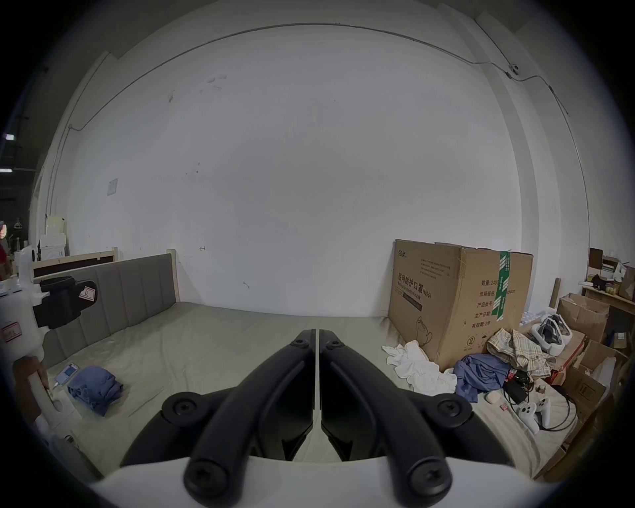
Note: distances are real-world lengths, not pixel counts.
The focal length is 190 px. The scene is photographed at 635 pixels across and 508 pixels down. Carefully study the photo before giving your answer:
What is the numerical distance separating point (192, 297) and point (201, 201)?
0.699 metres

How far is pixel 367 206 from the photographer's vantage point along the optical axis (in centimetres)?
108.9

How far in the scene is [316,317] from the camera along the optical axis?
112.6 cm

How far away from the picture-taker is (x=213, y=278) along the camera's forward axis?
1.161 meters

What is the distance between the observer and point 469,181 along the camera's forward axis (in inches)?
40.49

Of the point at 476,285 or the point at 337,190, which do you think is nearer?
the point at 476,285

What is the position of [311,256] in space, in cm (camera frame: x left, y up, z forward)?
(3.4, -1.2, 113.2)

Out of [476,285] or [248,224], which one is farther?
[248,224]

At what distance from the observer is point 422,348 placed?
66.2 cm

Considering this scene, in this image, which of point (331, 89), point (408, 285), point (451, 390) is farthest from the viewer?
point (331, 89)

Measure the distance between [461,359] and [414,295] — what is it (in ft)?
1.221

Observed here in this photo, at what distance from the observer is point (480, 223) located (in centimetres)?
106.4

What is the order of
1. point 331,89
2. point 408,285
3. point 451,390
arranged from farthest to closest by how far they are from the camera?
point 331,89 → point 408,285 → point 451,390

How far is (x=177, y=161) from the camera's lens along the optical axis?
42.24 inches

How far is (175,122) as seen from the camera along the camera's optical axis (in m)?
1.029

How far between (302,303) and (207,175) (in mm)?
1083

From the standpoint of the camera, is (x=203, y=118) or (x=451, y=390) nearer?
(x=451, y=390)

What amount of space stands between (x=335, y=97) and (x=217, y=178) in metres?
0.996

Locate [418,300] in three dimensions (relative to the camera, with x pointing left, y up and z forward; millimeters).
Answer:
(-464, -208, 770)

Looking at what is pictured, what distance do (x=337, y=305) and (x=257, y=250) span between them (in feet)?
1.993

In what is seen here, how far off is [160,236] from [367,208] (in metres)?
1.533

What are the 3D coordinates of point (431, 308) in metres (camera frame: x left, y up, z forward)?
(-0.460, -0.216, 0.649)

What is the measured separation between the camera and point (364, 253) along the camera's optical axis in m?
1.122
